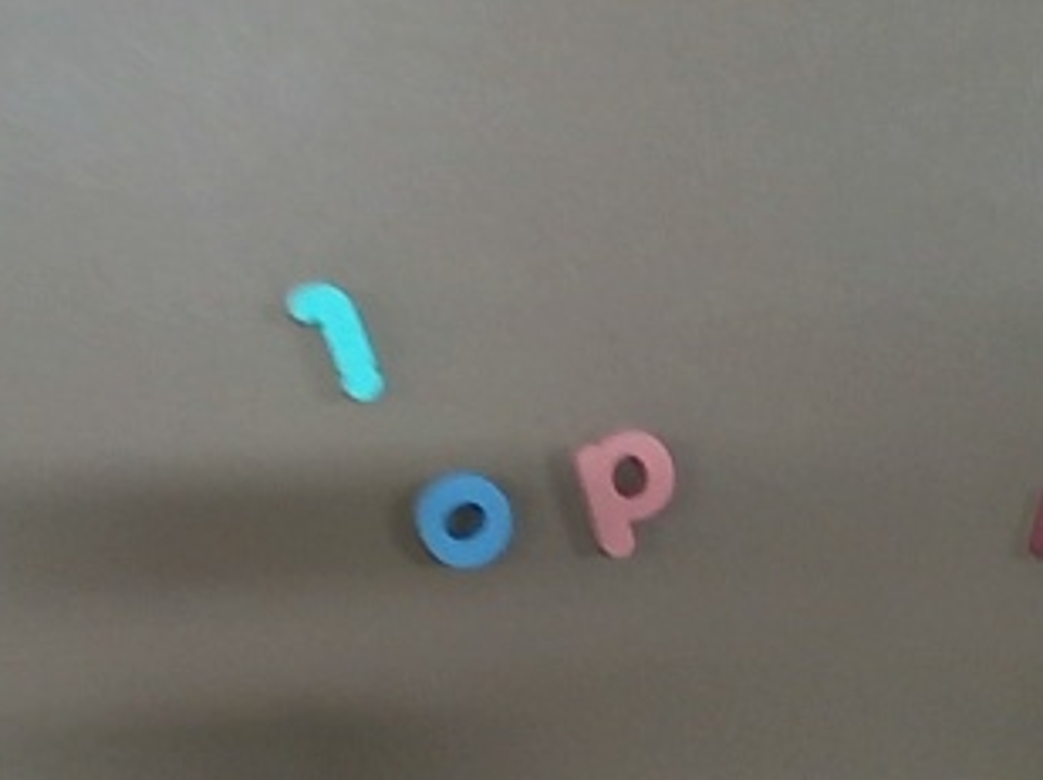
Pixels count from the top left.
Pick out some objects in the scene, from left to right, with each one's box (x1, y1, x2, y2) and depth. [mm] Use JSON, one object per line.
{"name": "blue letter o", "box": [415, 473, 513, 571], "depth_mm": 348}
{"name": "pink letter p", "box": [574, 429, 675, 557], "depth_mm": 354}

